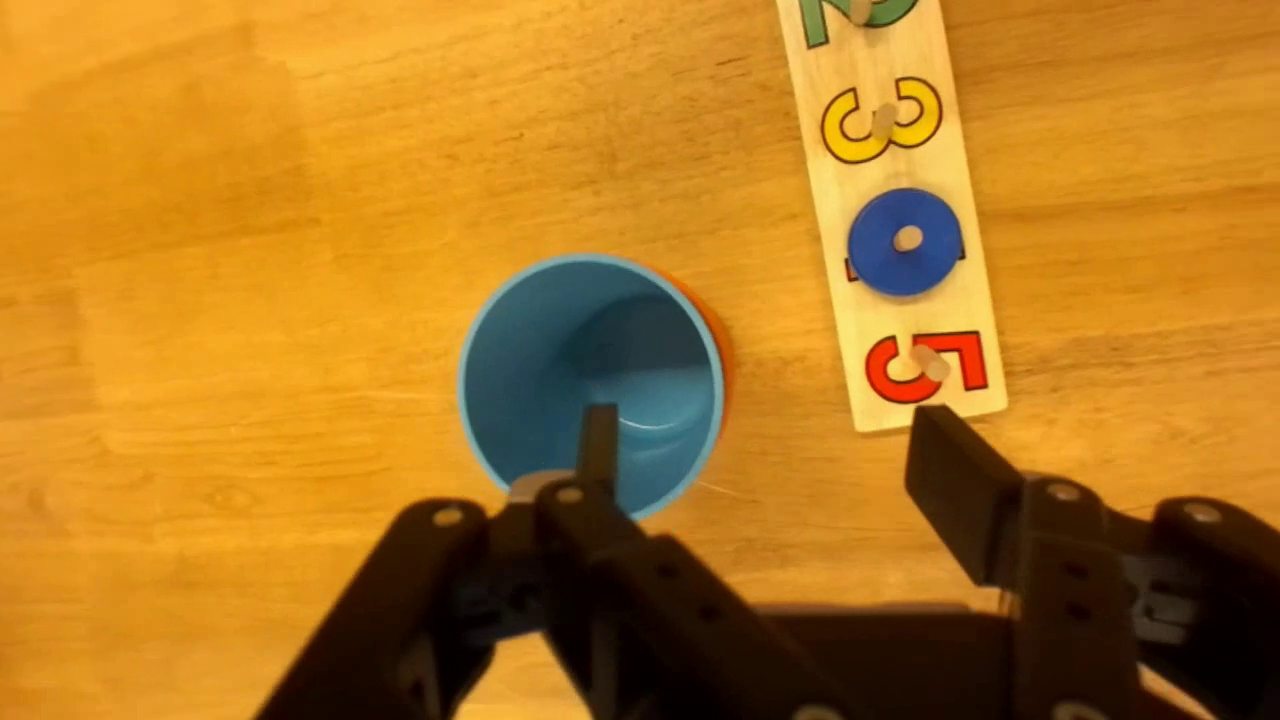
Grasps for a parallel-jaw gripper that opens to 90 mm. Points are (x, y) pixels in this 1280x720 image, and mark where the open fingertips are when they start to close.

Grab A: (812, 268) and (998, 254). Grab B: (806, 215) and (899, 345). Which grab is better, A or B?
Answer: A

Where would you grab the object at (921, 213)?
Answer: [[852, 179], [952, 309]]

